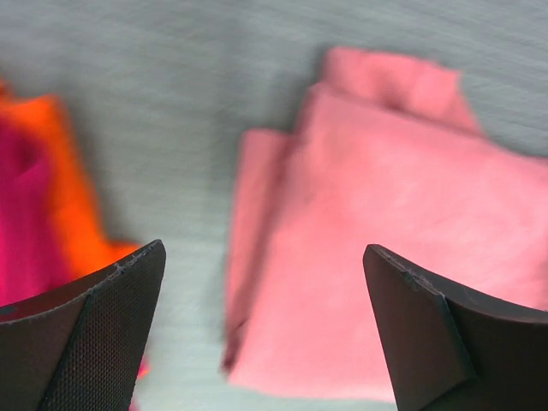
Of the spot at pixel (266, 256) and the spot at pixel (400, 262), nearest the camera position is the spot at pixel (400, 262).
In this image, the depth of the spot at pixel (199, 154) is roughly 7.9 in.
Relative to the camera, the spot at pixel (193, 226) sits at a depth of 8.4 in.
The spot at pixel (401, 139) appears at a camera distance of 8.4 in.
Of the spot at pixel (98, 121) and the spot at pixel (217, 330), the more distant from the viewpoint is the spot at pixel (217, 330).
